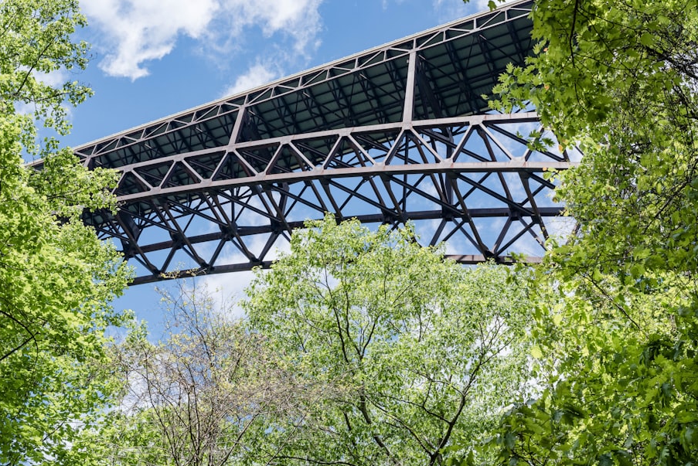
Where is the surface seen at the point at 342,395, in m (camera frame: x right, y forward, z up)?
(-0.15, 14.13, -3.38)

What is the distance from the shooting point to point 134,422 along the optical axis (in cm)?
1378

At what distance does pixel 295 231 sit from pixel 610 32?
1395 cm

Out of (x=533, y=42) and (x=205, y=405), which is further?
(x=533, y=42)

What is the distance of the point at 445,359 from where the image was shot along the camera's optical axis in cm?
1569

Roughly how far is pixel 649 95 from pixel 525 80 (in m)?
1.63

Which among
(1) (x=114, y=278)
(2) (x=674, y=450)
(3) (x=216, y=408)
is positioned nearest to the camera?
(2) (x=674, y=450)

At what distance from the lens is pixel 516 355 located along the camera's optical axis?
1587 centimetres

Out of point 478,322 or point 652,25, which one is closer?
point 652,25

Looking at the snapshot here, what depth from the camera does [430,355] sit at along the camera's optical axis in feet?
51.6

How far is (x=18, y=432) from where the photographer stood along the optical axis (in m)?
13.3

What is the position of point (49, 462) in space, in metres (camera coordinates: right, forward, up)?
(-6.12, 13.82, -4.70)

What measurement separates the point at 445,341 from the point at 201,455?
668 cm

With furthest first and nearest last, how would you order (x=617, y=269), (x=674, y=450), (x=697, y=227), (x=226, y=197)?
(x=226, y=197) → (x=617, y=269) → (x=697, y=227) → (x=674, y=450)

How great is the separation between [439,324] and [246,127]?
1934 centimetres

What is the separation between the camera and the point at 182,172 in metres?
37.0

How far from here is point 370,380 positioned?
48.6 feet

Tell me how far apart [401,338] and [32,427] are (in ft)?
26.8

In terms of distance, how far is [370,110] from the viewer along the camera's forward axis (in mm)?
32390

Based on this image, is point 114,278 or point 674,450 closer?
point 674,450

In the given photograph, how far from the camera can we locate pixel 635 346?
6.59 metres

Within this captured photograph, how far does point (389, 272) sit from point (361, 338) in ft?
7.36

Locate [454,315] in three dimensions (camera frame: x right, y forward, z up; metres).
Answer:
(2.61, 16.73, -2.04)
